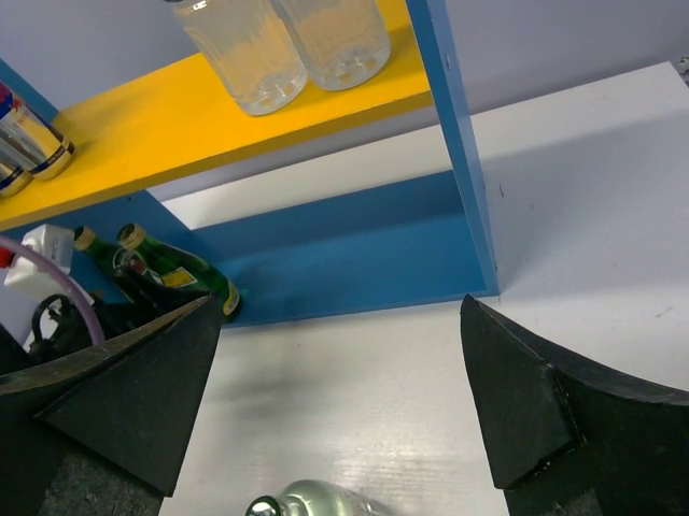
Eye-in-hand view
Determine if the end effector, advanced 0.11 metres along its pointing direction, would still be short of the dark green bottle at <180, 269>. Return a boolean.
True
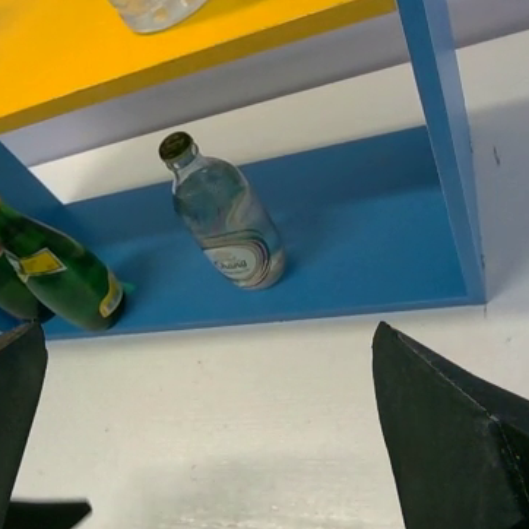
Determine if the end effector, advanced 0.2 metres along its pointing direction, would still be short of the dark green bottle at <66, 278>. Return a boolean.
True
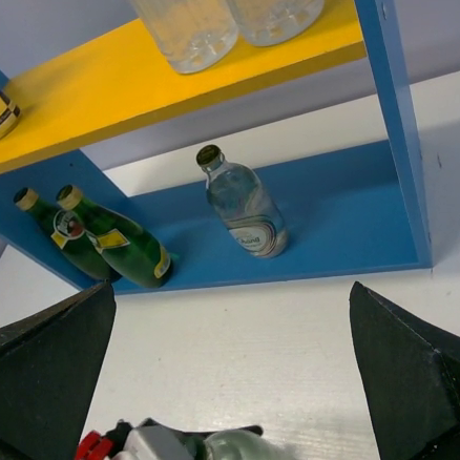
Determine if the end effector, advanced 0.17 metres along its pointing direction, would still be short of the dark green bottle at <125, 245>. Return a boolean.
True
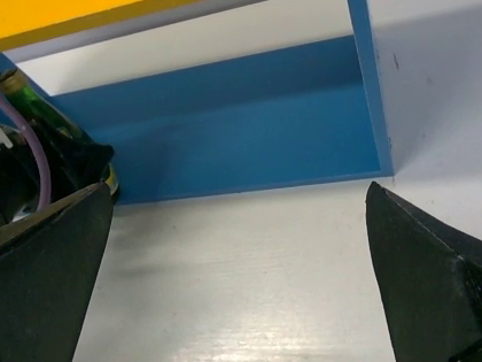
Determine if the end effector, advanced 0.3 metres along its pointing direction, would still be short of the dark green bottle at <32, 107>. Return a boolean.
False
